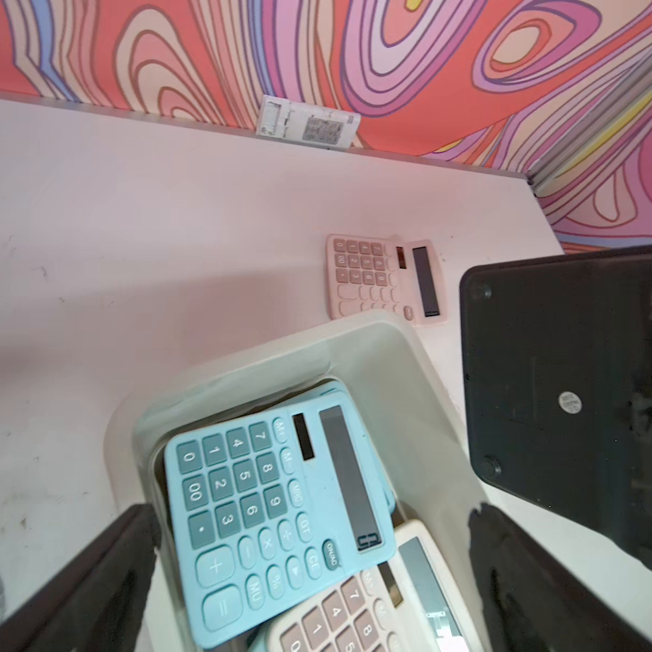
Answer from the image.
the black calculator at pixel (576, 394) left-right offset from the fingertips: 4 inches to the right
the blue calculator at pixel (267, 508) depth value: 9 inches
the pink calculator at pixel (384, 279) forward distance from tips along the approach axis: 15 inches
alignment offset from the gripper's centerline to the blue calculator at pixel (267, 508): 1 inch to the left, 5 inches down
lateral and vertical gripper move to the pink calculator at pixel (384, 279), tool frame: 4 inches to the right, 3 inches down
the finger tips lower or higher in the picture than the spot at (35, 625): higher
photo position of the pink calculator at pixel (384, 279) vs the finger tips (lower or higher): higher
